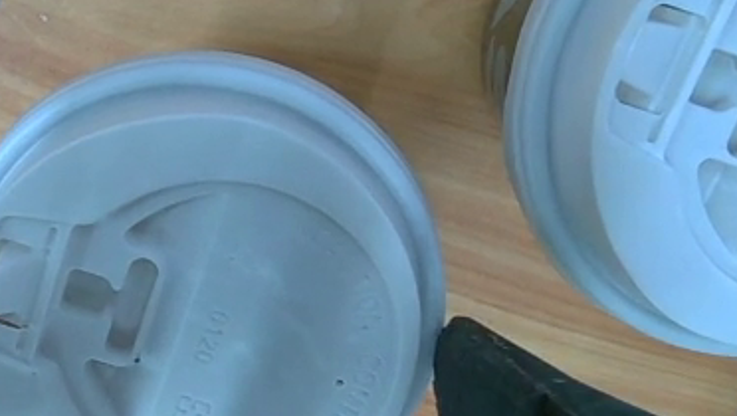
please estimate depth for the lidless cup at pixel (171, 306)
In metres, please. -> No lidless cup in view, so I can't say.
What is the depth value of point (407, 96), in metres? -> 0.237 meters
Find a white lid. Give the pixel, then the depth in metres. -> (199, 286), 0.138 meters
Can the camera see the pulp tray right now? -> no
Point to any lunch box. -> I can't spot any lunch box.
